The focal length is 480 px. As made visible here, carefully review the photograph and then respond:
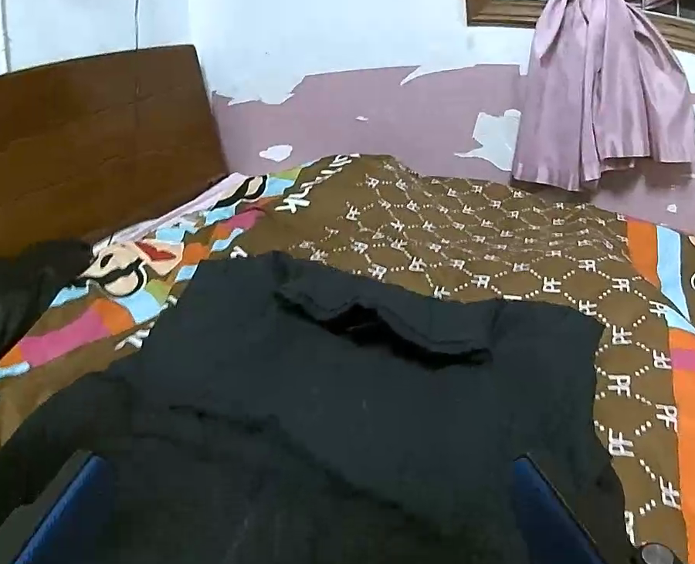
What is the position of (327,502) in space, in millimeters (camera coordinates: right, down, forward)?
(-14, 173, 344)

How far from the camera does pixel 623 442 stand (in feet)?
1.218

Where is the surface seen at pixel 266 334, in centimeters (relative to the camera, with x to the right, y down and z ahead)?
(-9.0, 5.9, 52.5)

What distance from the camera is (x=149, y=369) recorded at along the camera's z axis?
0.458m

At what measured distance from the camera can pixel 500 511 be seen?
0.308 meters

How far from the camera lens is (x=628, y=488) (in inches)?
12.75

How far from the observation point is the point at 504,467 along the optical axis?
1.140 feet

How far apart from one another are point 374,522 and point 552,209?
91.2 cm

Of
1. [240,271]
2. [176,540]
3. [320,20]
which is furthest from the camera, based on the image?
[320,20]

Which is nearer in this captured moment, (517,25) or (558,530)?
(558,530)

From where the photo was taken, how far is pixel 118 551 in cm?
26.0

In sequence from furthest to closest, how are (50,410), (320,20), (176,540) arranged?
(320,20) > (50,410) > (176,540)

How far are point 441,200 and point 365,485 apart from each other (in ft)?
2.706

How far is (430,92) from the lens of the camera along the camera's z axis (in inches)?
48.05

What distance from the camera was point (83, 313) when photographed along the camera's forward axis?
2.312 ft

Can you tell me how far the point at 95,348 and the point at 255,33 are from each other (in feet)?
3.720

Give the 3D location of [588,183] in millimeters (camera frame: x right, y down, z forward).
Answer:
(610, -258, 1074)

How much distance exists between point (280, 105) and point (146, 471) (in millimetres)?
1294

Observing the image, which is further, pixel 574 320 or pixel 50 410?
pixel 574 320

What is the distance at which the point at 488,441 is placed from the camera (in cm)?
37.7

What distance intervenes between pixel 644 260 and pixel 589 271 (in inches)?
11.84

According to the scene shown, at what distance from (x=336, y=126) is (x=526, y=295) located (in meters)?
0.937

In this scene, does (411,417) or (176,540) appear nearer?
(176,540)
